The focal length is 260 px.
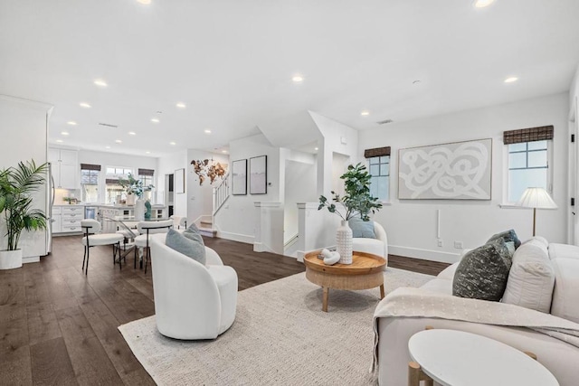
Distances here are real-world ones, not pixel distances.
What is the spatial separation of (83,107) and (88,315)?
4028mm

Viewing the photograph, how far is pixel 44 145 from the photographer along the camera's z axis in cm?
468

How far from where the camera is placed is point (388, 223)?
5.59 meters

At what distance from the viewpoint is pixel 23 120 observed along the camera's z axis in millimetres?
4469

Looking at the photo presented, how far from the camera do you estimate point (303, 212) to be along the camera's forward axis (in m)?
4.88

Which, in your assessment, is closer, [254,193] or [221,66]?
[221,66]

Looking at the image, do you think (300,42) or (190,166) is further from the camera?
(190,166)

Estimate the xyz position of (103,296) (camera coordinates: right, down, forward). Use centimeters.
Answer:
(-211, 118, 298)

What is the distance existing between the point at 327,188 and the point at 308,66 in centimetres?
246

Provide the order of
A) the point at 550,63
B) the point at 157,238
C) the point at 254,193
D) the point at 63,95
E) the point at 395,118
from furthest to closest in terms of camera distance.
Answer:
the point at 254,193 → the point at 395,118 → the point at 63,95 → the point at 550,63 → the point at 157,238

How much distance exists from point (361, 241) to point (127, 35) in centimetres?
383

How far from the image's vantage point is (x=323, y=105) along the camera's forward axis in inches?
178

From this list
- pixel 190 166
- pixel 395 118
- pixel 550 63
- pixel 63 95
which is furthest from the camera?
pixel 190 166

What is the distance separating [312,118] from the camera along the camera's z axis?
15.9 ft

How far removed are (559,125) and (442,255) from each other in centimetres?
265

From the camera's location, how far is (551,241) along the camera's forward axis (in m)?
3.93

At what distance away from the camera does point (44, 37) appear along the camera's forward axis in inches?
104

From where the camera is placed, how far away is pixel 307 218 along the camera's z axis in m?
4.89

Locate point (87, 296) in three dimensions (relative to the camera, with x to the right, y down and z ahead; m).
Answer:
(-2.31, 1.18, 3.00)

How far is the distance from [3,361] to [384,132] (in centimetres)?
612

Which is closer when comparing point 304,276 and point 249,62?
point 249,62

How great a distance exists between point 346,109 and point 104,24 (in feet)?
11.7

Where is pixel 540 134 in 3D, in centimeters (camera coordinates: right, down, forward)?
(381, -89, 399)
